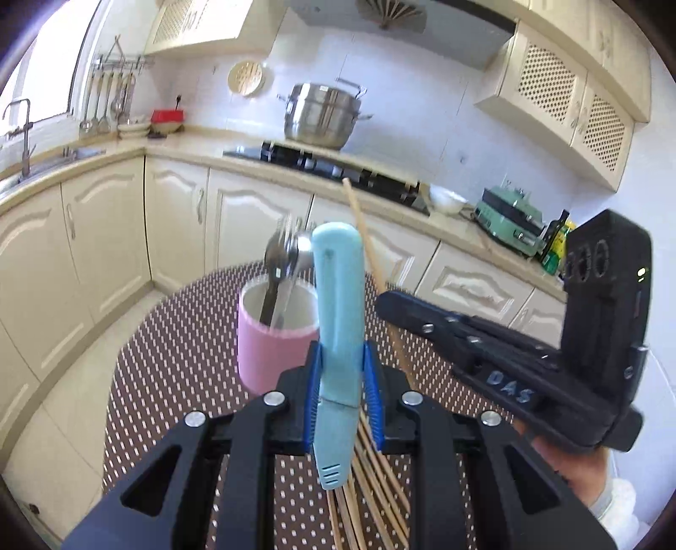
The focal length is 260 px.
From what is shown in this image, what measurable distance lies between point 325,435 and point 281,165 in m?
0.837

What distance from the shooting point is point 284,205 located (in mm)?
778

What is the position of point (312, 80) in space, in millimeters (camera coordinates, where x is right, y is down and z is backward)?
(-138, -996, -989)

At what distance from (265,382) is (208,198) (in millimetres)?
806

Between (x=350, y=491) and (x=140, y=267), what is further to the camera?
(x=140, y=267)

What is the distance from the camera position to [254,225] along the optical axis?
837 millimetres

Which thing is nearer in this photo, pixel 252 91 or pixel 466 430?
pixel 466 430

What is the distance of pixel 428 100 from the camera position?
3.053ft

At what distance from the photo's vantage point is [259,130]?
1.172m

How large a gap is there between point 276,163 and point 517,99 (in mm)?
922

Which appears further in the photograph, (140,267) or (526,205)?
(140,267)

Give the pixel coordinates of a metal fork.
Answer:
[287, 235]

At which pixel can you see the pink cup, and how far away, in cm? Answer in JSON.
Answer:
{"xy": [271, 356], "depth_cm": 21.5}

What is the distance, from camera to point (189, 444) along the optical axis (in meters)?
0.051

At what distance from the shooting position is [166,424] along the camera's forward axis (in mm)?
182

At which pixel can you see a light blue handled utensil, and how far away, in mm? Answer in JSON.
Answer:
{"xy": [338, 305], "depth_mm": 101}

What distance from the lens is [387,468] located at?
21.1 centimetres

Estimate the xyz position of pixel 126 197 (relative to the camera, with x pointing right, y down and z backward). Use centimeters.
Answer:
(-88.7, -35.2, -75.9)

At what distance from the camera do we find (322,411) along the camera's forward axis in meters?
0.116

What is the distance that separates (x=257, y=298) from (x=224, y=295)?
14.7 centimetres
